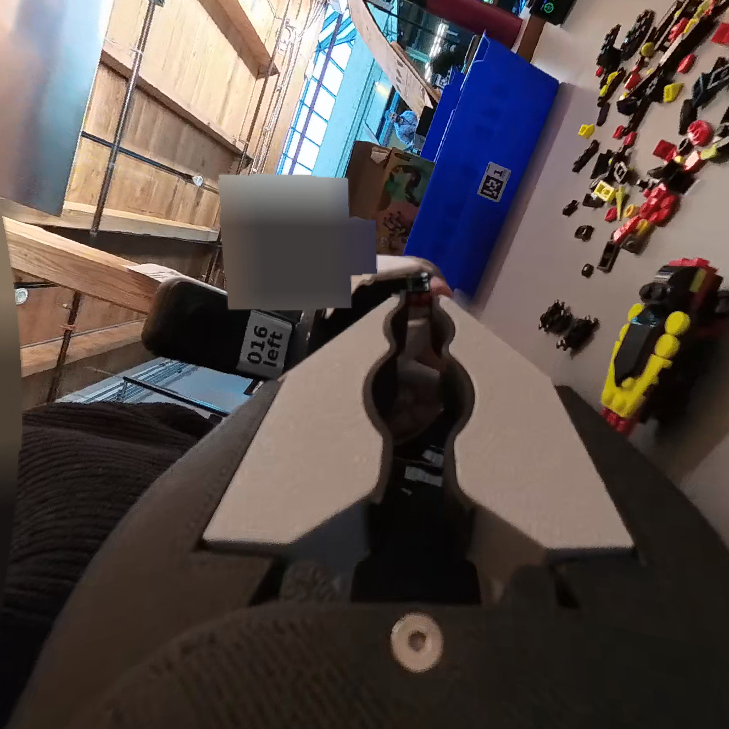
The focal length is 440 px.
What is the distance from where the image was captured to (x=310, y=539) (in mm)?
68

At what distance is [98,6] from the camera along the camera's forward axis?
7.198 ft

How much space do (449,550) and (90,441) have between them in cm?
23.8

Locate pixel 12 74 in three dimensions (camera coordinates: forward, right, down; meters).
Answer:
(2.099, -1.515, -1.292)

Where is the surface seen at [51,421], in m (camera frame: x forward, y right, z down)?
(0.346, -0.212, 0.037)

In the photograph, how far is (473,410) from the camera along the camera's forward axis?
0.086 meters

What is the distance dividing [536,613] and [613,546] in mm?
18

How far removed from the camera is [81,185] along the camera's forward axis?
151.42 inches

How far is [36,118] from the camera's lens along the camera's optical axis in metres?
2.193

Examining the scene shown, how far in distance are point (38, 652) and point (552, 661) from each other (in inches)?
9.27

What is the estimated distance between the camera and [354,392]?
93mm

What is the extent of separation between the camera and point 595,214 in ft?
0.860

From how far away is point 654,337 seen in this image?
0.138 meters

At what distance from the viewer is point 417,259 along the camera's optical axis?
0.184 metres

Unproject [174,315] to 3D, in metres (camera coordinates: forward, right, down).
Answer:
(0.254, -0.099, -0.028)

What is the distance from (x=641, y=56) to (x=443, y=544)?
12.90 inches
